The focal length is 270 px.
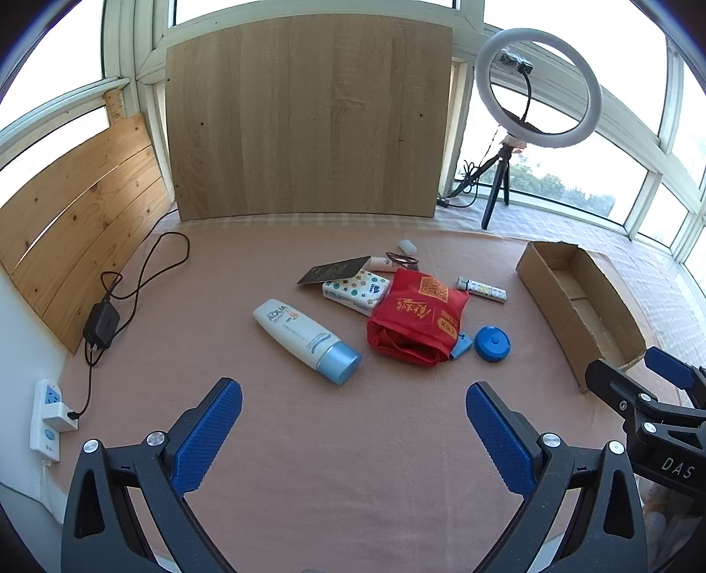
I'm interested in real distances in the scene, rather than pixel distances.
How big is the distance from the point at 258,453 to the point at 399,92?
22.51 inches

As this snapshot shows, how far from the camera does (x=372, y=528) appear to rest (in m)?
0.185

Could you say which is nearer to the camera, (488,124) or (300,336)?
(300,336)

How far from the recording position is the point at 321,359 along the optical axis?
27.8 centimetres

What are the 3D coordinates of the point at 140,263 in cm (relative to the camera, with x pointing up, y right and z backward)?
(7.3, -42.1, -40.9)

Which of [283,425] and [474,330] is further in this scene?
[474,330]

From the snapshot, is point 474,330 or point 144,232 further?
point 144,232

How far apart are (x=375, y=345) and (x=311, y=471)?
0.154 meters

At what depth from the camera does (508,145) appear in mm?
439

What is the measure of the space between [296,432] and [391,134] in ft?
1.605

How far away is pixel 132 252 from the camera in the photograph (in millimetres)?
428

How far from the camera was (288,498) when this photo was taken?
7.95 inches

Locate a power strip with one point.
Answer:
(49, 419)

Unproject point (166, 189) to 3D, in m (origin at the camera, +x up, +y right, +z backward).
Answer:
(0.283, -0.477, -0.525)

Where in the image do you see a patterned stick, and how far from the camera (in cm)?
(482, 290), 38.0 cm

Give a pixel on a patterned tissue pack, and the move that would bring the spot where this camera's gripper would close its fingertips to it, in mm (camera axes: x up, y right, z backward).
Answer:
(356, 291), offset (47, 3, -212)

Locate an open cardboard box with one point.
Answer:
(578,304)

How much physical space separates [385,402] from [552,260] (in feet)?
1.385

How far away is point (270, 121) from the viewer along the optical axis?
401mm

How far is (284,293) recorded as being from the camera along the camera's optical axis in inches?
14.69

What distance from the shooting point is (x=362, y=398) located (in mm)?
278

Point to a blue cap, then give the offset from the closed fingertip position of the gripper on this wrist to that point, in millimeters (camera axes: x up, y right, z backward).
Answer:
[339, 363], offset (-29, -15, -144)

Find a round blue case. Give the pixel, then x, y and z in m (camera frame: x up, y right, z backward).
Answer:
(492, 344), at (-0.055, 0.176, -0.311)
